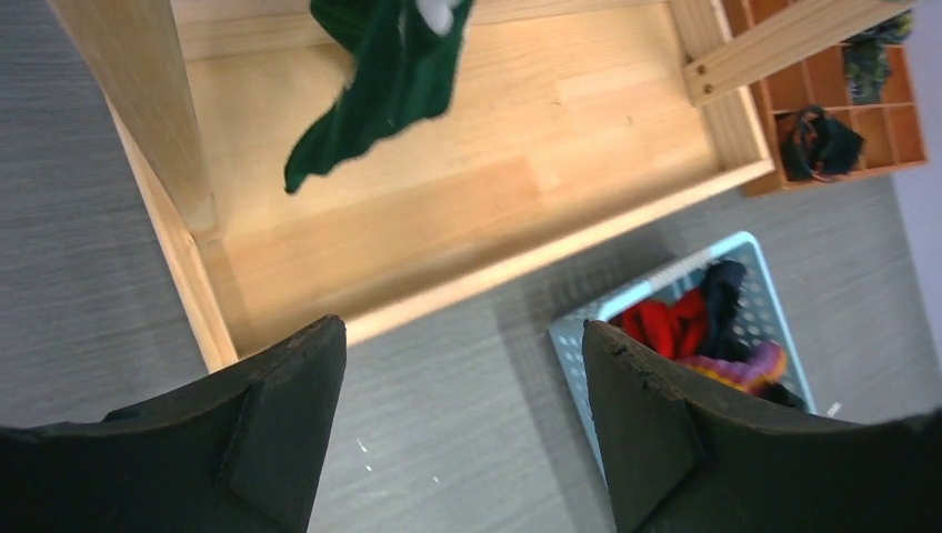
(1) What left-right shift would put the TCP in line with the light blue basket located at 760,324?
Solution: 28.6 centimetres right
(2) The light blue basket located at 760,324 is how far from the camera?
Solution: around 46.6 centimetres
